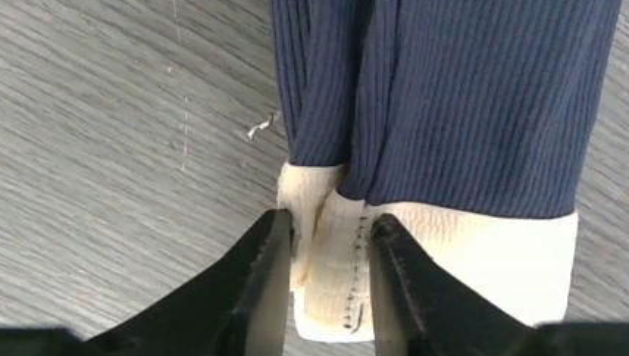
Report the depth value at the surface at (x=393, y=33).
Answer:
13.2 cm
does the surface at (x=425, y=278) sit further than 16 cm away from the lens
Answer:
nope
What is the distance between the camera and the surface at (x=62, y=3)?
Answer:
14.9 cm
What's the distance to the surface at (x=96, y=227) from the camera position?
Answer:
17.2 cm
